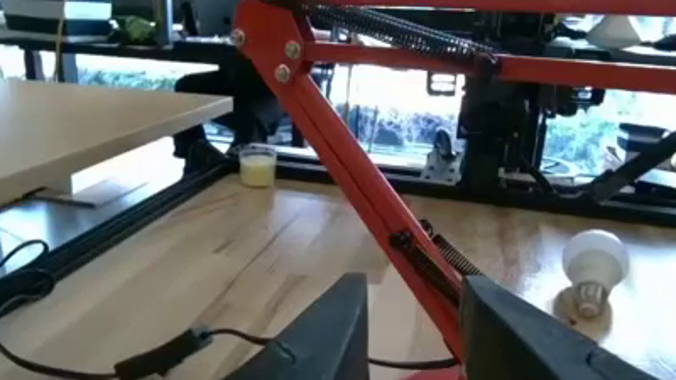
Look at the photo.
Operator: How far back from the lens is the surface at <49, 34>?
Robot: I'd estimate 2.356 m.
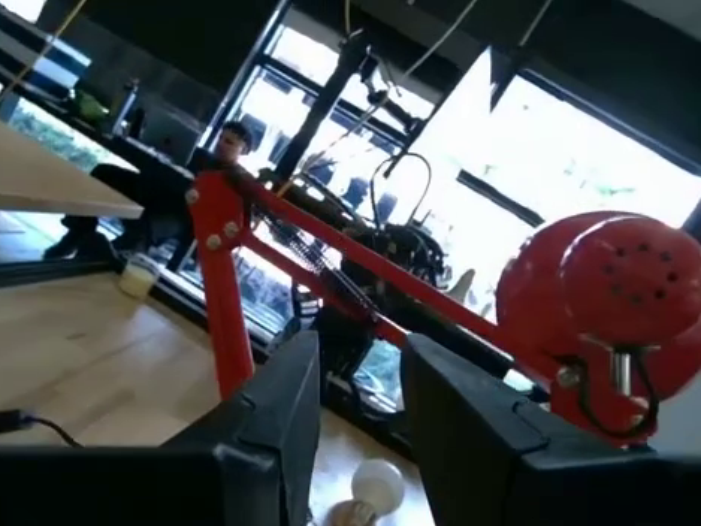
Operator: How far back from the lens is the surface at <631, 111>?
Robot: I'd estimate 2.864 m.
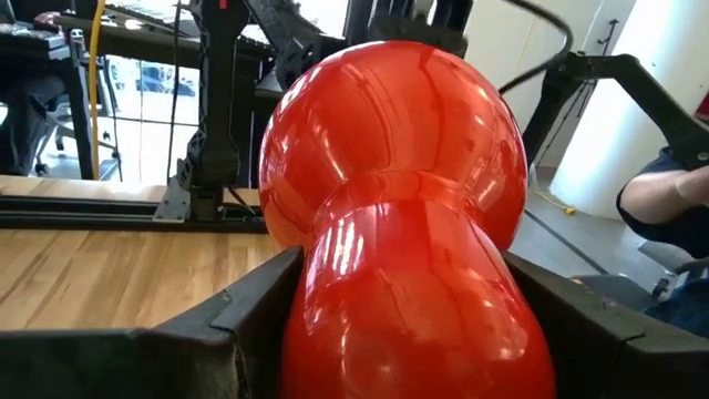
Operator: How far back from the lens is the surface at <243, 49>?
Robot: I'd estimate 0.831 m.
